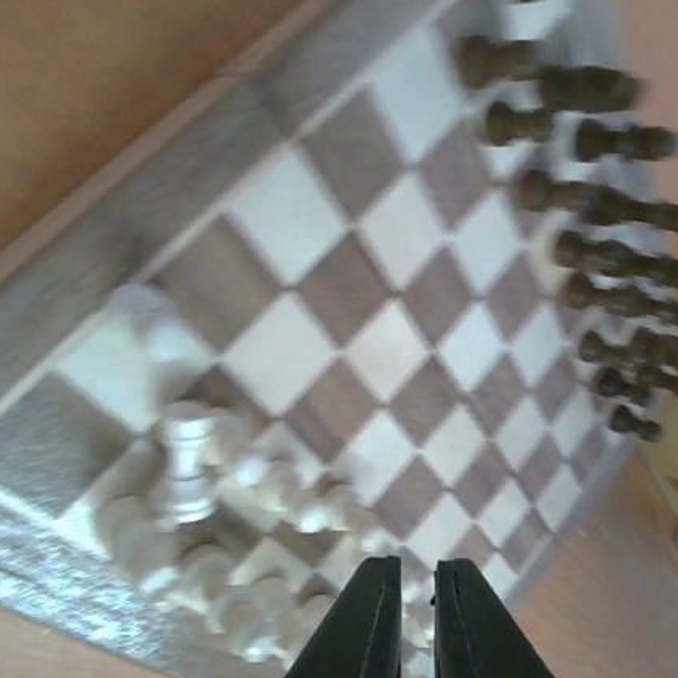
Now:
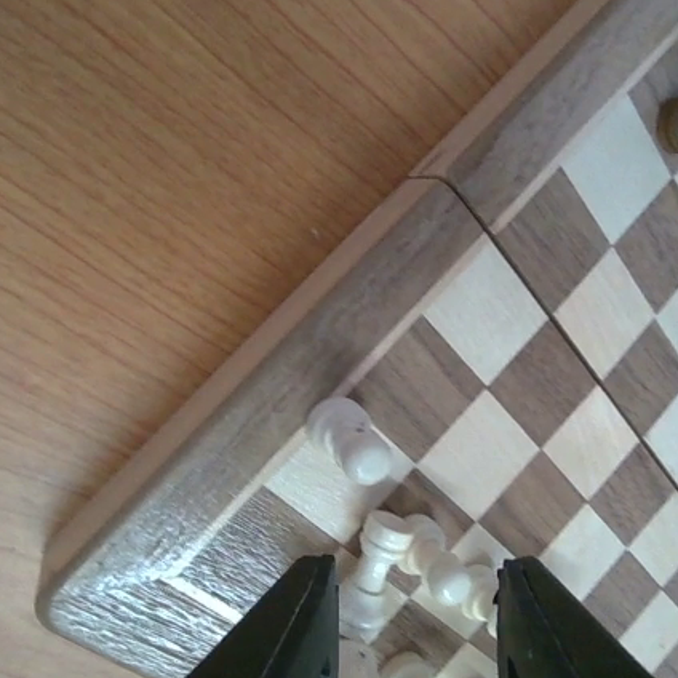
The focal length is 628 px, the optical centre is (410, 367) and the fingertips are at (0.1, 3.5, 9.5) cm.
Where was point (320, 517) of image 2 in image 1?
[118, 405]
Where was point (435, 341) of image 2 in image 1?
[240, 236]
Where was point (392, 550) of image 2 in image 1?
[195, 441]
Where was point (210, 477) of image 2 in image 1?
out of view
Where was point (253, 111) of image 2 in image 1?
out of view
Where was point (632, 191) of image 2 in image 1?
[430, 117]
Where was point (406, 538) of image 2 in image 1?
[209, 429]
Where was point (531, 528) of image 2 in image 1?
[331, 428]
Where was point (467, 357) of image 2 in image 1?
[271, 256]
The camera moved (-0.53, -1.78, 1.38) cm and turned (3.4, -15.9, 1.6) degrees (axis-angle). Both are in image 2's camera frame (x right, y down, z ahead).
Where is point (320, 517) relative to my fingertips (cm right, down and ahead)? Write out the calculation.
Match in image 1: (118, 405)
Lens distortion: small
Corrected for the turn = (118, 405) rotated by (-3.4, 15.9, -1.6) degrees = (311, 443)
Parallax in y = 443 - 517 = -74 px
Pixels from centre = 443 - 367 = 76 px
Depth = (focal length · move down - pixels from centre · move ahead) / parallax = (628 · (-1.78) - 76 · 1.38) / (-74) = (-1117.84 - 104.88) / (-74) = -1222.72 / (-74) = 16.5 cm
Right of the camera = (x - centre x) · depth / focal length = (320 - 410) · 16.5 / 628 = -2.4 cm
Down from the camera = (y - centre y) · depth / focal length = (517 - 367) · 16.5 / 628 = 3.9 cm
Offset = (right, down, depth) - fingertips = (-2.4, 3.9, 16.5) - (0.1, 3.5, 9.5) = (-2.5, 0.4, 7.0) cm
Between the fingers? no
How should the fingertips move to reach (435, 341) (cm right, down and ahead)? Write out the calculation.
Match in image 1: (240, 236)
Lens distortion: small
Corrected for the turn = (240, 236) rotated by (-3.4, 15.9, -1.6) degrees = (416, 281)
Parallax in y = 281 - 341 = -60 px
Pixels from centre = 281 - 367 = -86 px
Depth = (focal length · move down - pixels from centre · move ahead) / parallax = (628 · (-1.78) - (-86) · 1.38) / (-60) = (-1117.84 - (-118.68)) / (-60) = -999.16 / (-60) = 16.7 cm
Right of the camera = (x - centre x) · depth / focal length = (435 - 410) · 16.7 / 628 = 0.7 cm
Down from the camera = (y - centre y) · depth / focal length = (341 - 367) · 16.7 / 628 = -0.7 cm
Offset = (right, down, depth) - fingertips = (0.7, -0.7, 16.7) - (0.1, 3.5, 9.5) = (0.6, -4.2, 7.2) cm
Between the fingers? no
